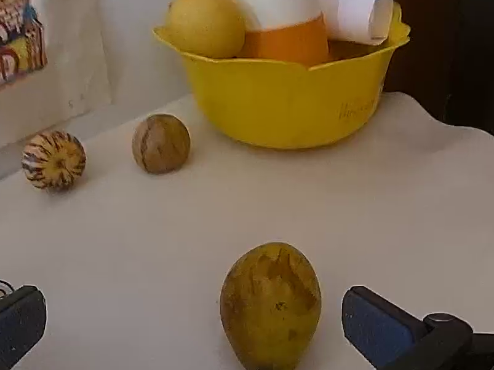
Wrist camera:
10cm of clearance, enough for the mango? Yes.
Tell me how far into the scene the white table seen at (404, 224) sits, measured from the camera. Approximately 29.7cm.
How far into the scene is the mango, counting from the camera? Approximately 20.7cm.
Need depth of the lemon from the camera. Approximately 31.4cm.
Work out how far the yellow bowl seen at (287, 107) is from the lemon seen at (205, 22). Approximately 8.5cm.
